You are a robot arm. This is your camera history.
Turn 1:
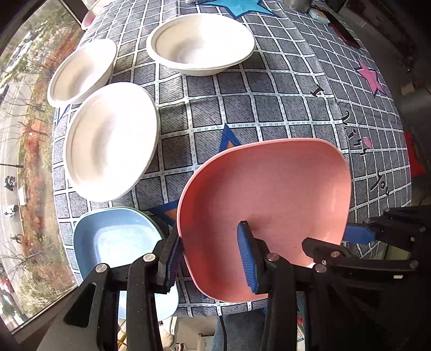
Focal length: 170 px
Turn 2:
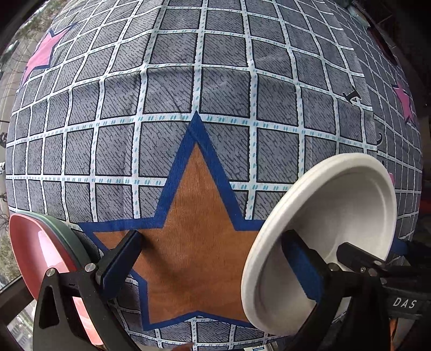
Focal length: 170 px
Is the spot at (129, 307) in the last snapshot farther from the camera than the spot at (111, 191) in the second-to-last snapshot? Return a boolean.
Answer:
False
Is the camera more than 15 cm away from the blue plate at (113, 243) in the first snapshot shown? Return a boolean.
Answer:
True
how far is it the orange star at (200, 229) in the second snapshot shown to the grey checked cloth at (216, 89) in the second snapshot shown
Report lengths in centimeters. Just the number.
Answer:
12.4
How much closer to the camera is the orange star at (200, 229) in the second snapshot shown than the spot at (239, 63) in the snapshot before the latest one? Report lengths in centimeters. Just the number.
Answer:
10.8
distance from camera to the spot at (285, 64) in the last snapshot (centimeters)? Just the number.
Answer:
13.0
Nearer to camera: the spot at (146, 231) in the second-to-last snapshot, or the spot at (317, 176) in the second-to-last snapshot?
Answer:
spot at (317, 176) in the second-to-last snapshot
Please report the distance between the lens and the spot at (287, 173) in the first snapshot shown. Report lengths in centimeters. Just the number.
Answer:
13.0
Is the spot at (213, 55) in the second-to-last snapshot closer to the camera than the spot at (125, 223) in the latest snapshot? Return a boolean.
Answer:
False
